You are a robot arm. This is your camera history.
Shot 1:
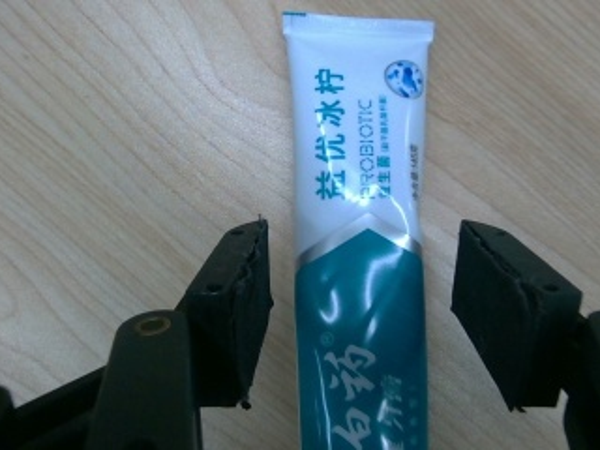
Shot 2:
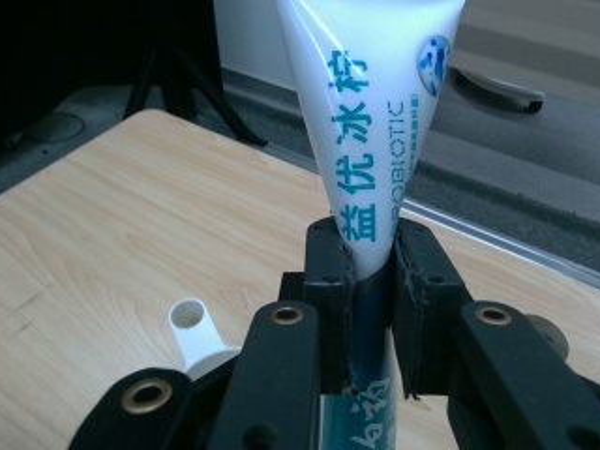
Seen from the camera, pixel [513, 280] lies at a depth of 37.9 cm.
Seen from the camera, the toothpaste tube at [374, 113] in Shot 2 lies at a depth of 7.8 cm.
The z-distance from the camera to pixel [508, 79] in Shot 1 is 12.6 cm.
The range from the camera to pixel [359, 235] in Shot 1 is 10.6 cm.
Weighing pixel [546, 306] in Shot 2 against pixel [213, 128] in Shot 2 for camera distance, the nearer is pixel [546, 306] in Shot 2.
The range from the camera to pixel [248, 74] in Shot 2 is 172.9 cm.
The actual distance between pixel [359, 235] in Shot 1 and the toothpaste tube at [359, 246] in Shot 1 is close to 0.3 cm.
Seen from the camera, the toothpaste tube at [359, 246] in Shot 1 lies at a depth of 10.5 cm.
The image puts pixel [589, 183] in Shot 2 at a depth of 136.4 cm.
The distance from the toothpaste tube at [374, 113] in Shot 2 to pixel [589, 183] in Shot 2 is 164.1 cm.
